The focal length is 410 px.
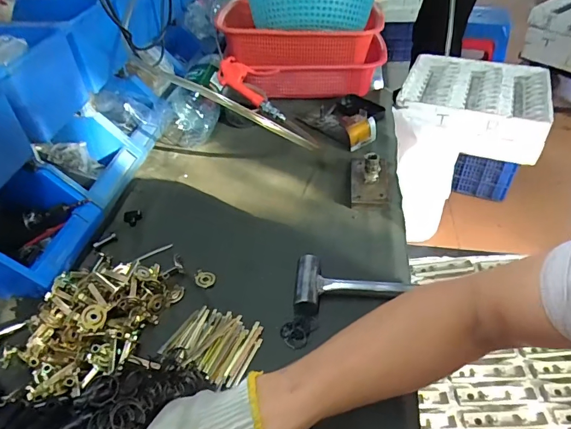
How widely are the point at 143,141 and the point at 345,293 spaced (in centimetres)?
47.7

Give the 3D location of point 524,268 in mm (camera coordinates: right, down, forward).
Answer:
(209, 48, 363)

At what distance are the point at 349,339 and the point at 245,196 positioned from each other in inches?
15.33

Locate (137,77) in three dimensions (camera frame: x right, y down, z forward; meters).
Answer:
(-0.292, -0.271, 0.820)

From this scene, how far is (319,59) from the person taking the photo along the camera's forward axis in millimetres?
919

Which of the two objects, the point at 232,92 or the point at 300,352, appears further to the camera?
the point at 232,92

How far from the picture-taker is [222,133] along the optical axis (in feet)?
2.73

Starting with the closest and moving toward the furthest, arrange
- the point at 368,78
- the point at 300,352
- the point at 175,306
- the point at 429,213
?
the point at 300,352
the point at 175,306
the point at 368,78
the point at 429,213

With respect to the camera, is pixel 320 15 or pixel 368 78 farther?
pixel 368 78

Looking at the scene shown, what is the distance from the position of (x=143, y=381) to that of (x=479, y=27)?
229.7cm

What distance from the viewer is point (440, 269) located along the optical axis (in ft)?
3.50

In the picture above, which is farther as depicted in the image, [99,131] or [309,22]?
[309,22]

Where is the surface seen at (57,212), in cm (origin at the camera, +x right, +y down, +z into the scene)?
(-33.4, -0.3, 60.9)

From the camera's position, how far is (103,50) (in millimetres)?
689

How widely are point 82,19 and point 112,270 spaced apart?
0.39 metres

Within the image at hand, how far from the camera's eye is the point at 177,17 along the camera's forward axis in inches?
39.42

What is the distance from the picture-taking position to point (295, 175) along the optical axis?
0.74m

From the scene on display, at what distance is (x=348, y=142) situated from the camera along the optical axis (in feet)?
2.59

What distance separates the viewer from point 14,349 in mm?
489

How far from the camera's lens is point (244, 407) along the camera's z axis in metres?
0.32

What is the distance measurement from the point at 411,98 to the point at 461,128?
23.8cm

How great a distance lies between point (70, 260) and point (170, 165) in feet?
0.92

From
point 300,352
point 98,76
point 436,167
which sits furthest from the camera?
point 436,167
